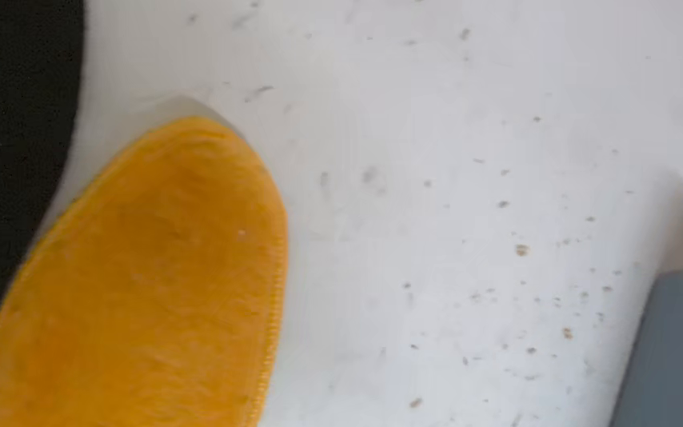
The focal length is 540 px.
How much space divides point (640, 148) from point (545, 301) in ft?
0.306

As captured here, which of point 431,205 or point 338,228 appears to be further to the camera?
point 431,205

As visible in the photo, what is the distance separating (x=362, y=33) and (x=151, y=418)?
0.451 ft

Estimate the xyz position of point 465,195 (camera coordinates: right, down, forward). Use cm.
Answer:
(4.6, -0.5, 21.7)

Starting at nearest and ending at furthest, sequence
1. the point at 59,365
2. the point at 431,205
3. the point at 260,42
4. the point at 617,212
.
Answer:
the point at 59,365 → the point at 260,42 → the point at 431,205 → the point at 617,212

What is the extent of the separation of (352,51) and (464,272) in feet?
0.286

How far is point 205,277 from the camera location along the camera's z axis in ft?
0.495

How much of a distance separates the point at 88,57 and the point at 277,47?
0.058 metres

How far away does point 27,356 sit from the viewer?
12.5 cm

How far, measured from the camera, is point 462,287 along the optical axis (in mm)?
213

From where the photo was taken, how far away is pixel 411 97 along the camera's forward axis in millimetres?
207

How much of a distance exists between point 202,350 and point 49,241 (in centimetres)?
5.0

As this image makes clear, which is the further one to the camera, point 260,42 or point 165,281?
point 260,42

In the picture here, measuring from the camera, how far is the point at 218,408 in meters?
0.148

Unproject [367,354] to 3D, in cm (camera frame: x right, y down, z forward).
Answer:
(0.9, 4.7, 18.6)

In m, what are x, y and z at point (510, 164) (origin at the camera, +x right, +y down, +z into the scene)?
(0.067, -0.016, 0.232)

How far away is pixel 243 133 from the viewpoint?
170mm

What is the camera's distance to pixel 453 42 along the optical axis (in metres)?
0.220

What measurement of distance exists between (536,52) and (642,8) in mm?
79

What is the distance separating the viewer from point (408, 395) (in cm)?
19.4

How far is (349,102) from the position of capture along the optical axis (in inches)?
7.57

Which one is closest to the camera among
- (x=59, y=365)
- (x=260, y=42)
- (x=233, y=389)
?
(x=59, y=365)
